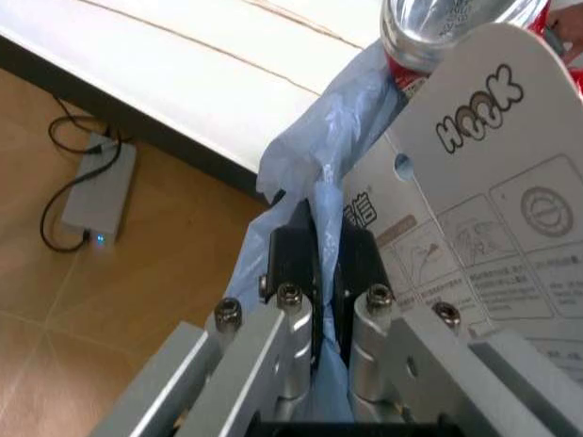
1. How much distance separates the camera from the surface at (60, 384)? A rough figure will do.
Approx. 74 centimeters.
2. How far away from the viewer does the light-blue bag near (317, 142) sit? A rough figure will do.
Approx. 13 centimeters.
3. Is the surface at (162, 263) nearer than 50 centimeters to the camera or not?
No.
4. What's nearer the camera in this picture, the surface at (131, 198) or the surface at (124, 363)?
The surface at (124, 363).
